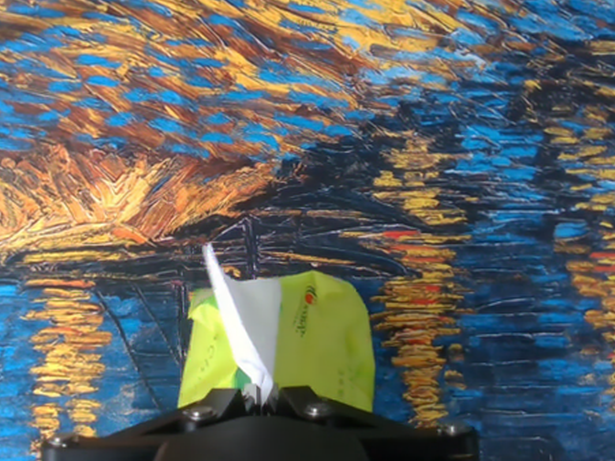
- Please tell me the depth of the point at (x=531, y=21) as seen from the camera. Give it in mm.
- Around 447 mm.
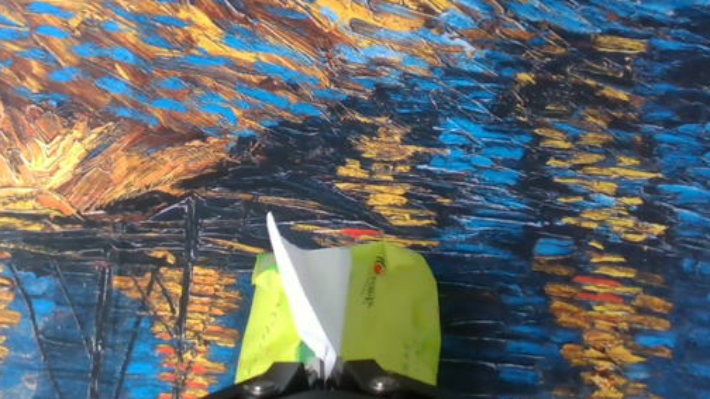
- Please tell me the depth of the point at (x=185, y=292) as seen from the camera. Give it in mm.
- Around 384 mm.
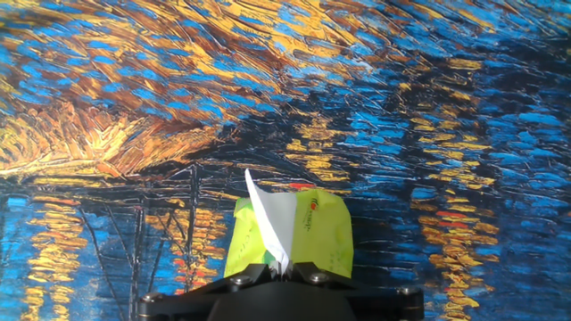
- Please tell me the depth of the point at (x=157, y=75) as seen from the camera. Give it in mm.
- Around 408 mm.
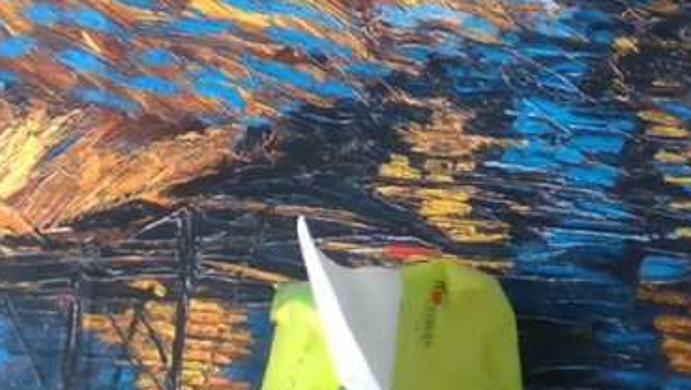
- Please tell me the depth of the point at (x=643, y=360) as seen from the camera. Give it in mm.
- Around 371 mm.
